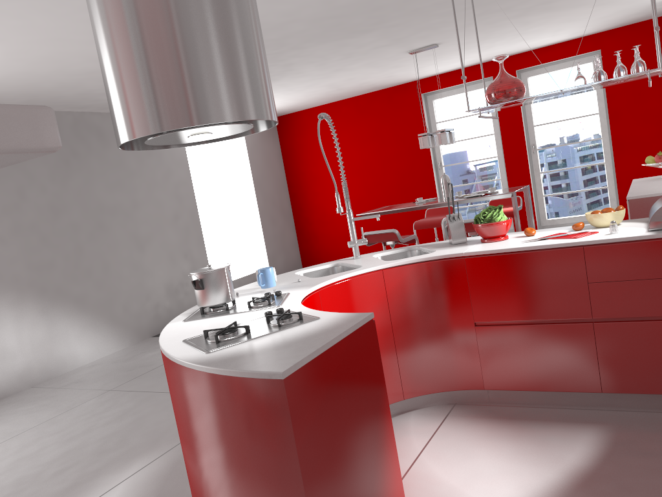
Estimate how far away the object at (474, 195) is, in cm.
577.2
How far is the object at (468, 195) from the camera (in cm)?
603.3
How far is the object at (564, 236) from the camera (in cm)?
305.5
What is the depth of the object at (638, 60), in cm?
280.4
